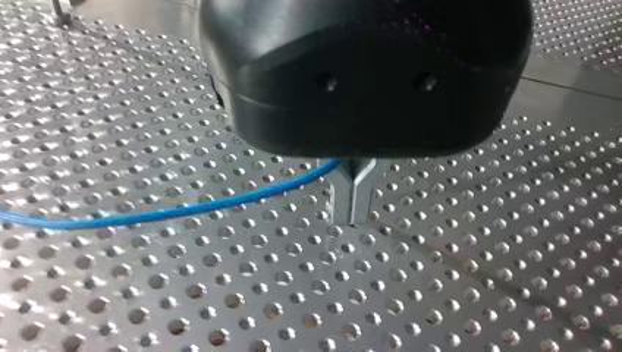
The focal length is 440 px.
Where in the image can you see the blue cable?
(184, 211)

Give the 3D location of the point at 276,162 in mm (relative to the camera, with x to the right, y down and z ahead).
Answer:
(-26, -16, 305)

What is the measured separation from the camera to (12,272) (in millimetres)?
222

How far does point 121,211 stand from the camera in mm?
256

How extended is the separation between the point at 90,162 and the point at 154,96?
79 mm

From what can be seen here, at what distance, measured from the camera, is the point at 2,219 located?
24.2cm

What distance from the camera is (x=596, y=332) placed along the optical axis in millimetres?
237

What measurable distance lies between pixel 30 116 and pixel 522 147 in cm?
35.6

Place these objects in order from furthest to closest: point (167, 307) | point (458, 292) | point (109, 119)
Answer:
1. point (109, 119)
2. point (458, 292)
3. point (167, 307)

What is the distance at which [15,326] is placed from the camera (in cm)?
20.3

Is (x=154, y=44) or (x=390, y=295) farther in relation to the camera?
(x=154, y=44)

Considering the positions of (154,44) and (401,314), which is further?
(154,44)

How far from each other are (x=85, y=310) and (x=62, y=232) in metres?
0.052

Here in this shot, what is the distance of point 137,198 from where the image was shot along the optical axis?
264 mm

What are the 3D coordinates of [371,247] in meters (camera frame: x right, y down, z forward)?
(0.033, 0.036, 0.259)

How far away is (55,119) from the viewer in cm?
30.8

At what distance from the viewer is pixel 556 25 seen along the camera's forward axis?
518mm

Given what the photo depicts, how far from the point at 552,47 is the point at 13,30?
0.519 meters
